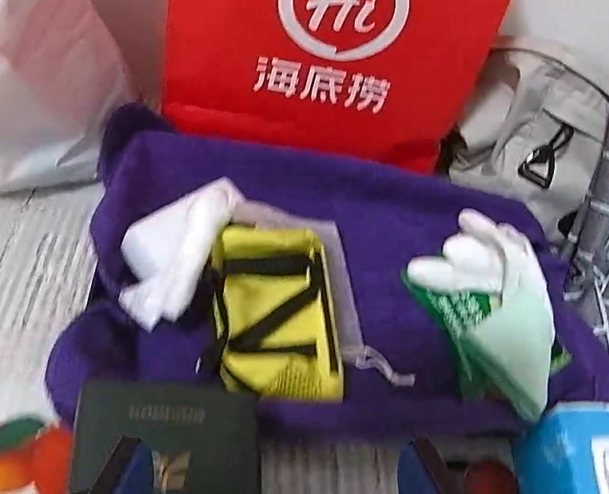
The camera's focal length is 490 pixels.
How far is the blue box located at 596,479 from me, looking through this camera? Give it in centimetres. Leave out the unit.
21.4
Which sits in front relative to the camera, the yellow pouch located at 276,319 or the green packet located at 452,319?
yellow pouch
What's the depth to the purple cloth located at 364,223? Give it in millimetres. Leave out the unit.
381
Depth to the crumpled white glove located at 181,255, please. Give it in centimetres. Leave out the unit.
24.6
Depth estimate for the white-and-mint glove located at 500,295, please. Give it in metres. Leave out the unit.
0.322
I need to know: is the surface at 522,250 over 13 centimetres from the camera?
Yes
